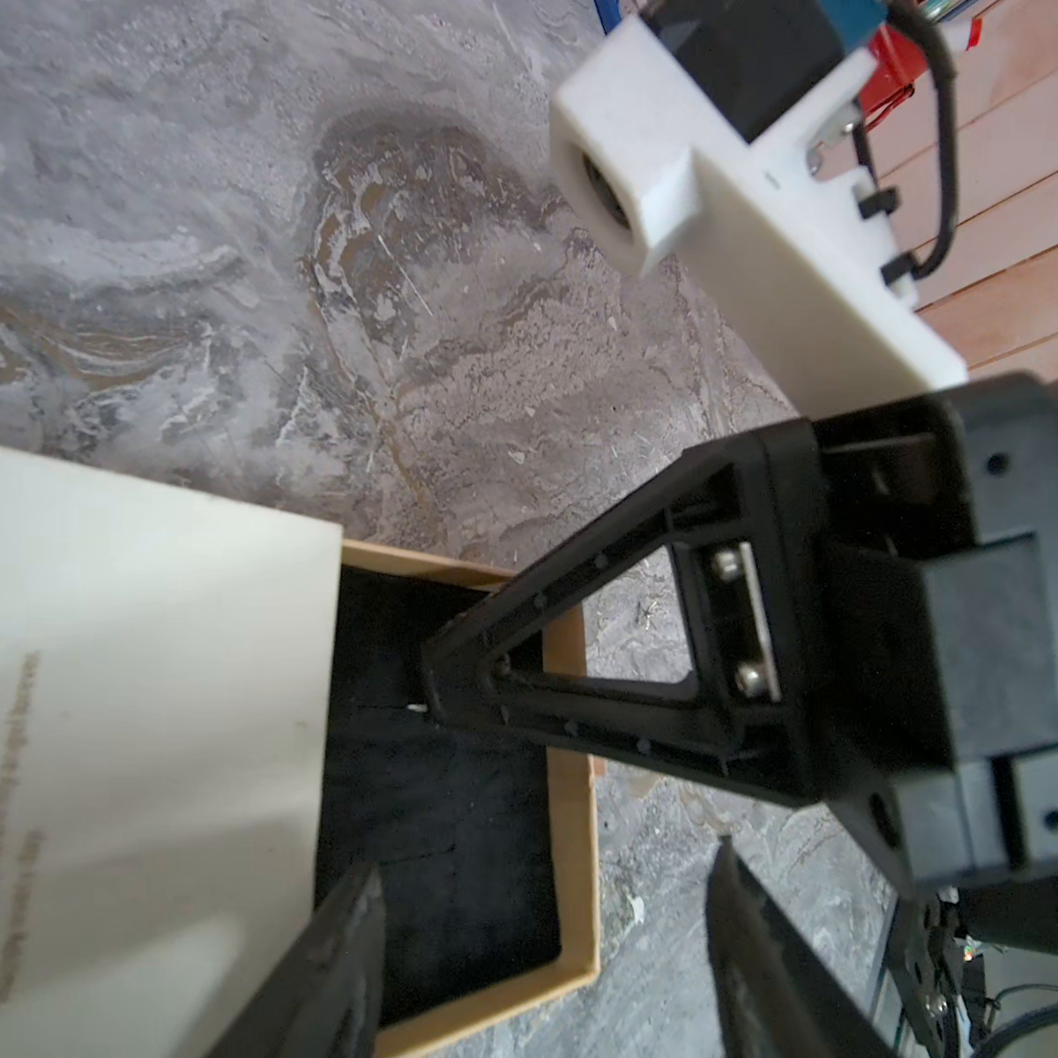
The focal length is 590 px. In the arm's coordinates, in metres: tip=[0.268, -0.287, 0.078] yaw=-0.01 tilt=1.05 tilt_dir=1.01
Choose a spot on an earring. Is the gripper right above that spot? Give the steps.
Earring: at (416, 708)
Going straight down, the gripper lands at: (363, 847)
Gap right in the image: about -0.001 m
Gap up in the image: about 0.028 m
Image right, in the arm's axes = (cos(yaw), sin(yaw)) = (cos(-0.01), sin(-0.01)) = (1.000, -0.010)
Image up, in the arm's axes = (-sin(yaw), cos(yaw)) = (0.010, 1.000)
Move = gap right * image right + gap up * image up = -0.001 * (1.000, -0.010) + 0.028 * (0.010, 1.000) = (-0.001, 0.028) m
Goal = tip + move = (0.268, -0.287) + (-0.001, 0.028) = (0.267, -0.259) m
Length of the move = sqrt((-0.001)^2 + 0.028^2) = 0.028 m
Lined up (within 0.02 m)? 0.028 >= 0.02, so no
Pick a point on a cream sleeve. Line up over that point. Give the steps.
Cream sleeve: at (36, 687)
Going straight down, the gripper lands at: (363, 847)
Gap right in the image: about -0.068 m
Gap up in the image: about 0.024 m
Image right, in the arm's axes = (cos(yaw), sin(yaw)) = (cos(-0.01), sin(-0.01)) = (1.000, -0.010)
Image up, in the arm's axes = (-sin(yaw), cos(yaw)) = (0.010, 1.000)
Move = gap right * image right + gap up * image up = -0.068 * (1.000, -0.010) + 0.024 * (0.010, 1.000) = (-0.068, 0.025) m
Goal = tip + move = (0.268, -0.287) + (-0.068, 0.025) = (0.200, -0.262) m
Length of the move = sqrt((-0.068)^2 + 0.025^2) = 0.072 m
Lined up before moving (within 0.02 m)? 0.072 >= 0.02, so no
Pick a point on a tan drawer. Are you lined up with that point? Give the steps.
Tan drawer: at (569, 824)
Going straight down, the gripper lands at: (363, 847)
Gap right in the image: about 0.043 m
Gap up in the image: about 0.003 m
Image right, in the arm's axes = (cos(yaw), sin(yaw)) = (cos(-0.01), sin(-0.01)) = (1.000, -0.010)
Image up, in the arm's axes = (-sin(yaw), cos(yaw)) = (0.010, 1.000)
Move = gap right * image right + gap up * image up = 0.043 * (1.000, -0.010) + 0.003 * (0.010, 1.000) = (0.043, 0.003) m
Goal = tip + move = (0.268, -0.287) + (0.043, 0.003) = (0.311, -0.284) m
Length of the move = sqrt(0.043^2 + 0.003^2) = 0.043 m
Lined up (within 0.02 m)? 0.043 >= 0.02, so no
